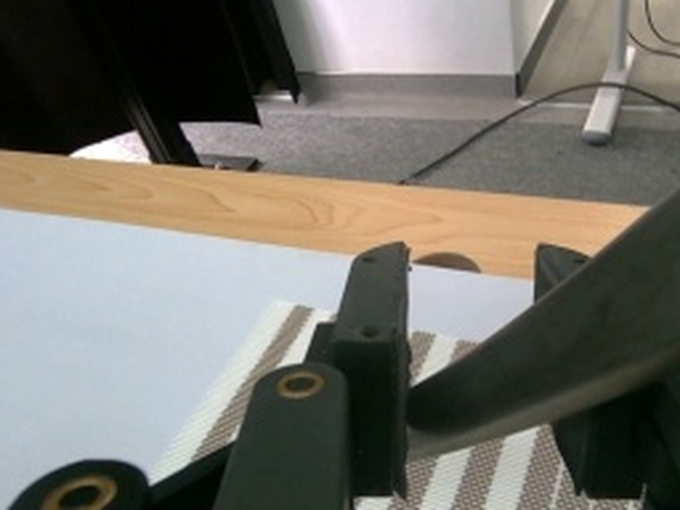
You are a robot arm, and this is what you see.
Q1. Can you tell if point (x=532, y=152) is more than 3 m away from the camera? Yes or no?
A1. No

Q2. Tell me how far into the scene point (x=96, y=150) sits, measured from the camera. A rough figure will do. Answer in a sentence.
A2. The depth of point (x=96, y=150) is 1.8 m.

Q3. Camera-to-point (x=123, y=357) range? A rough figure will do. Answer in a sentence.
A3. Seen from the camera, point (x=123, y=357) lies at a depth of 0.3 m.

